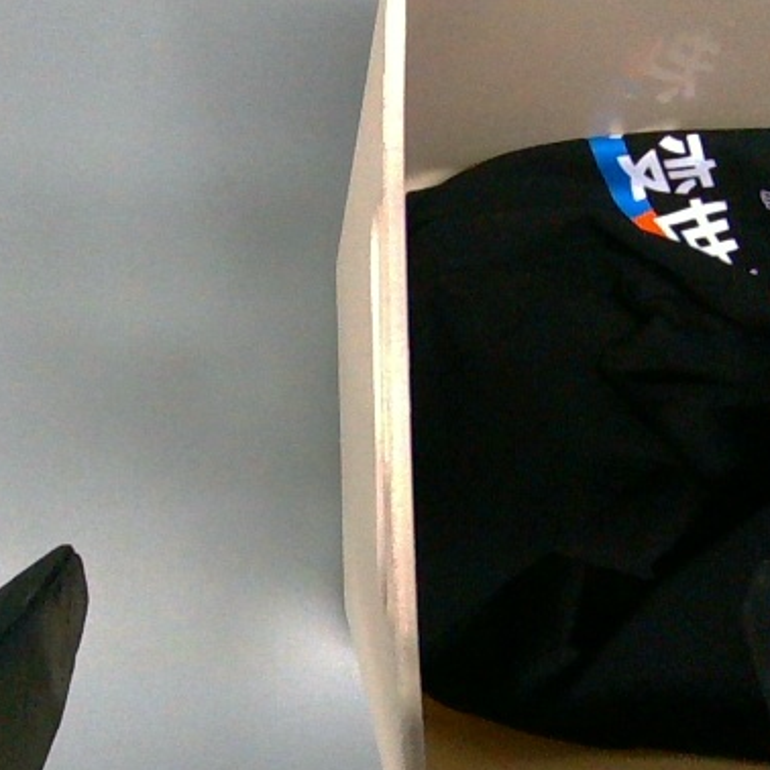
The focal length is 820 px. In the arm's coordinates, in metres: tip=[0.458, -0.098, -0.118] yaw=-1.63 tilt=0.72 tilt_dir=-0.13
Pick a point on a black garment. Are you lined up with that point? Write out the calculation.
Black garment: pixel (654, 414)
Going straight down, the gripper lands at: (313, 589)
Gap right in the image ≈ 0.130 m
Gap up in the image ≈ 0.069 m
Image right, in the arm's axes = (cos(yaw), sin(yaw)) = (cos(-1.63), sin(-1.63)) = (-0.059, -0.998)
Image up, in the arm's axes = (-sin(yaw), cos(yaw)) = (0.998, -0.059)
Move = gap right × image right + gap up × image up = 0.130 × (-0.059, -0.998) + 0.069 × (0.998, -0.059) = (0.061, -0.134) m
Target = tip + move = (0.458, -0.098) + (0.061, -0.134) = (0.519, -0.232) m
Distance to move = √(0.061² + (-0.134)²) = 0.147 m
Lined up (within 0.02 m)? 0.147 ≥ 0.02, so no
